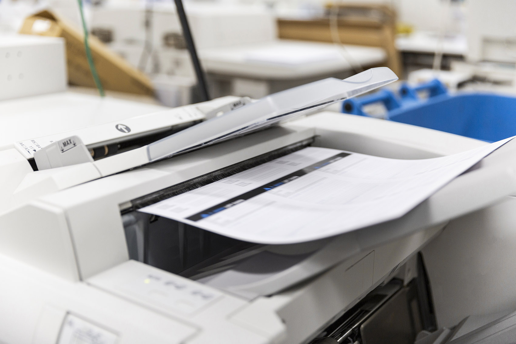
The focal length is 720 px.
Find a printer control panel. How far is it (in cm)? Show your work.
Location: (156, 288)
Edge pixels: (89, 278), (222, 296)
Size in the image = sqrt((222 - 89)**2 + (296 - 278)**2) = 134 px
True size ~ 11.1 cm
Distance = focal length * true size / size in the image = 720 * 11.1 / 134 = 59.6 cm
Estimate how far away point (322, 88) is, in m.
0.66
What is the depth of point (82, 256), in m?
0.61
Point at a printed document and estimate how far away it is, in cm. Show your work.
Location: (315, 195)
Edge pixels: (139, 210), (505, 140)
Size in the image = sqrt((505 - 139)**2 + (210 - 140)**2) = 373 px
True size ~ 34.9 cm
Distance = focal length * true size / size in the image = 720 * 34.9 / 373 = 67.4 cm
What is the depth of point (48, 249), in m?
0.62
